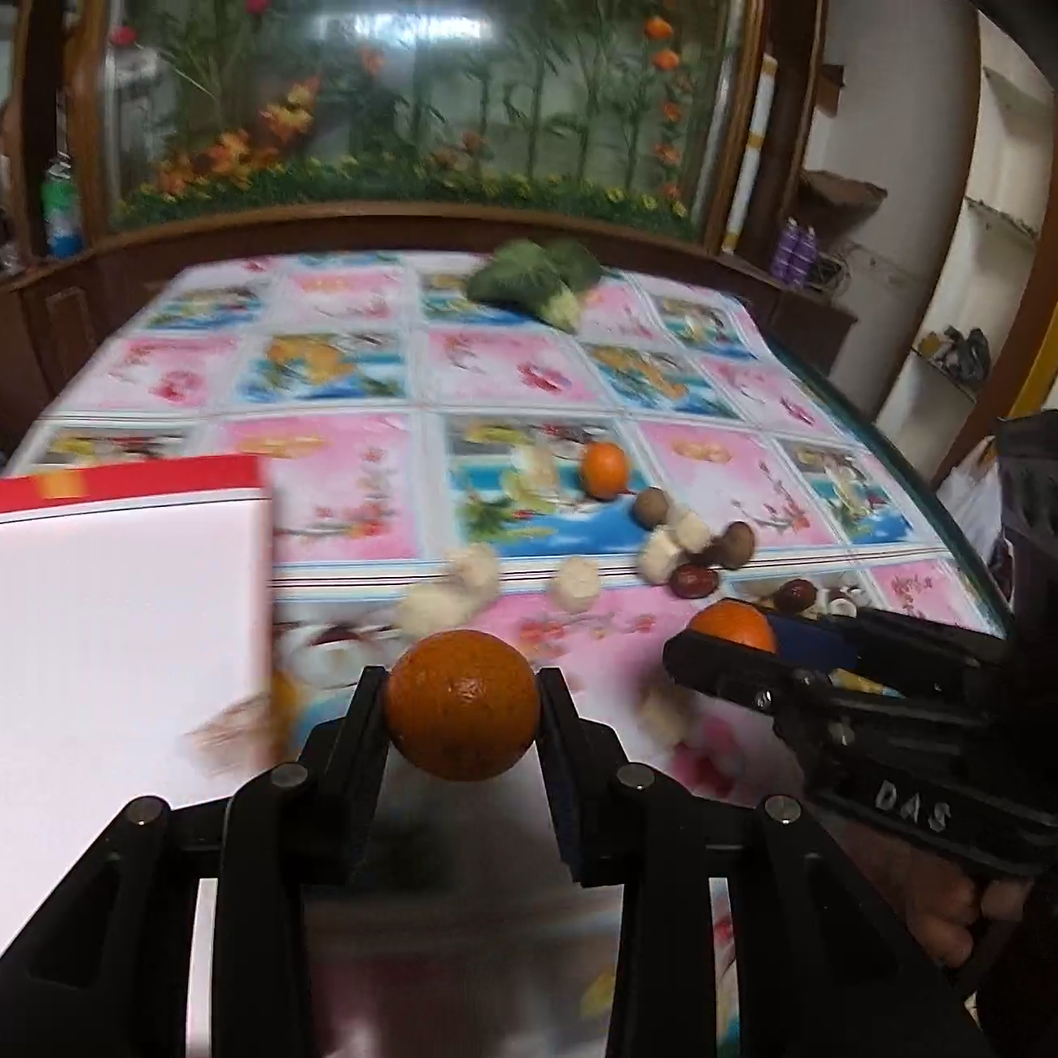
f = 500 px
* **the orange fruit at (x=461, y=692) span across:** 3.3 centimeters
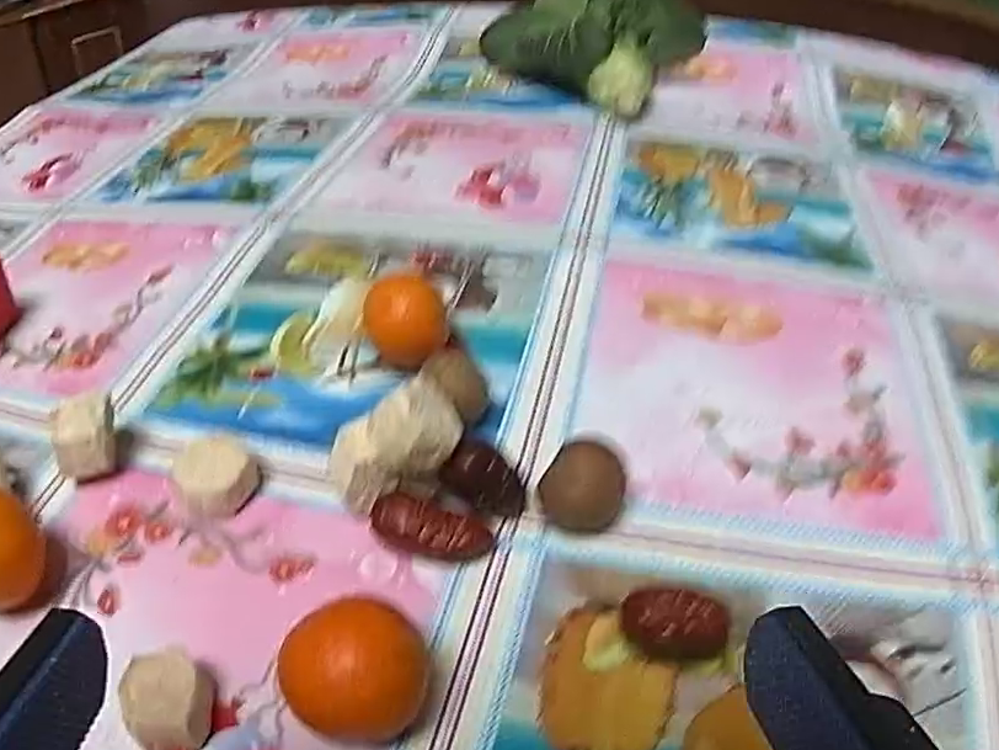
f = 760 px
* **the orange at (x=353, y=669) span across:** 3.2 centimeters
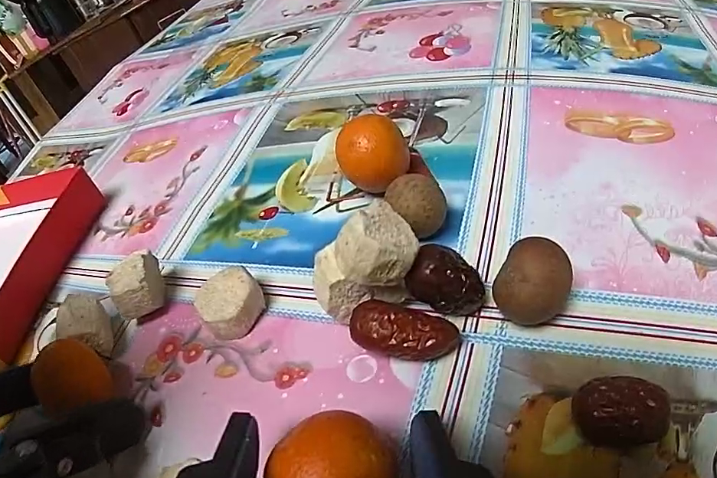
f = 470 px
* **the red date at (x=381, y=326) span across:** 1.5 centimeters
